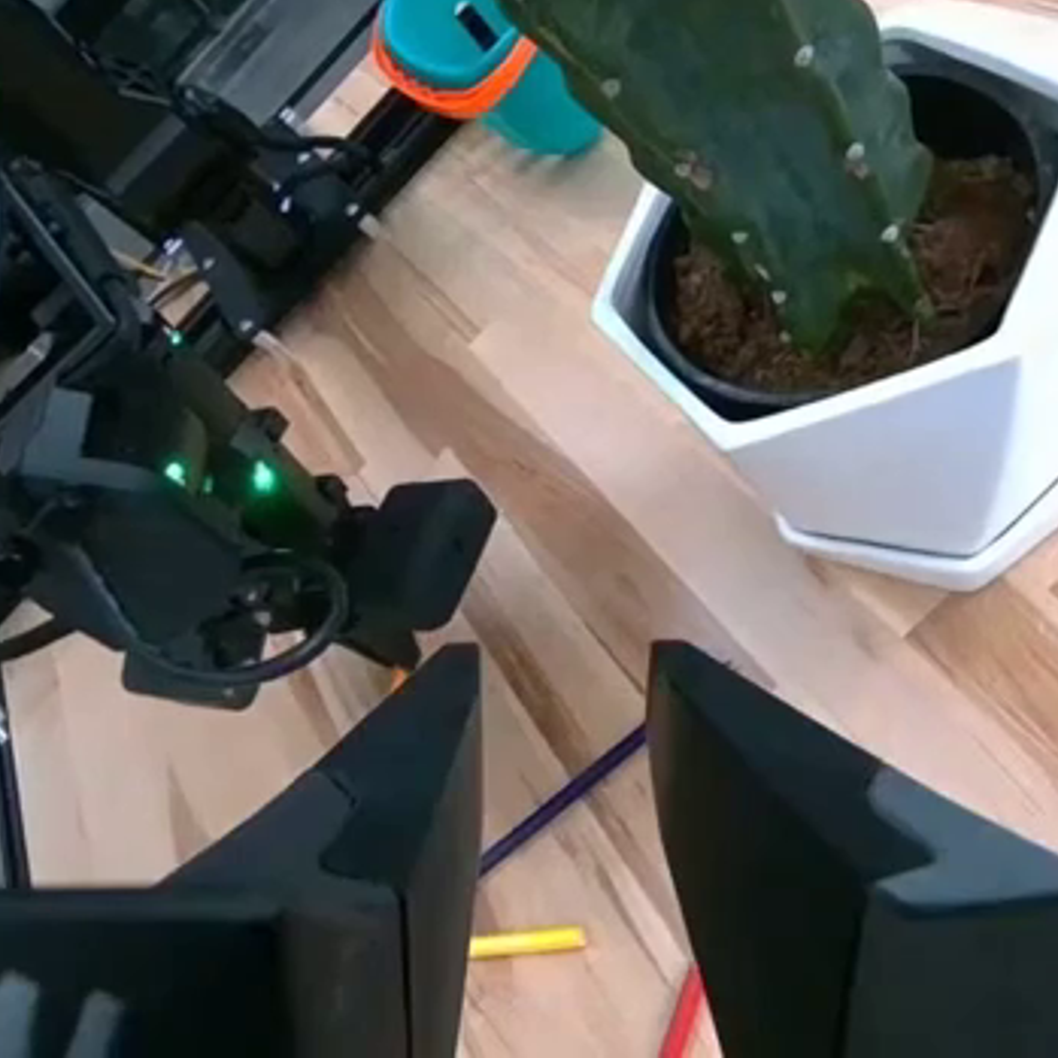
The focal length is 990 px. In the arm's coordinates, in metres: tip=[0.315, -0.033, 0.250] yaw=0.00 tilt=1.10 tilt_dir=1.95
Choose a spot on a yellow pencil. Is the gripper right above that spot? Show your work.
Yellow pencil: at (535, 941)
Going straight down, the gripper lands at: (1049, 995)
Error right in the picture ≈ -0.170 m
Error up in the picture ≈ 0.034 m
Picture right, in the arm's axes = (cos(yaw), sin(yaw)) = (cos(0.00), sin(0.00)) = (1.000, 0.000)
Picture up, in the arm's axes = (-sin(yaw), cos(yaw)) = (0.000, 1.000)
Move = error right * picture right + error up * picture up = -0.170 * (1.000, 0.000) + 0.034 * (0.000, 1.000) = (-0.170, 0.034) m
New position = tip + move = (0.315, -0.033) + (-0.170, 0.034) = (0.145, 0.001) m
Length of the move = sqrt((-0.170)^2 + 0.034^2) = 0.173 m
Lined up (within 0.02 m)? 0.173 >= 0.02, so no
